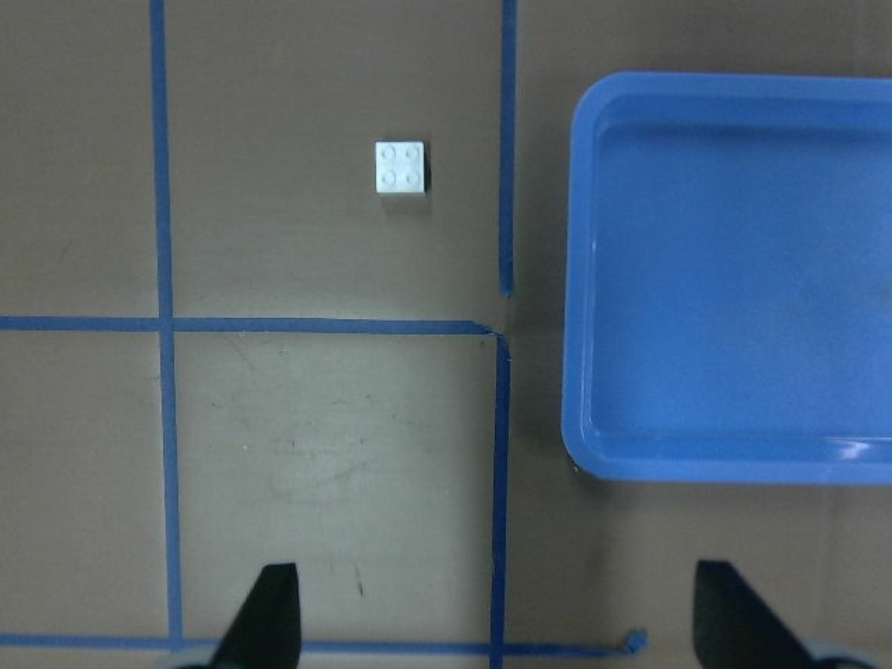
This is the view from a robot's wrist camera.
With respect to the gripper tips, the lateral displacement of the tray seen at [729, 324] is 7.3in right.
From where the picture was taken, the tray is about 18.1in away.
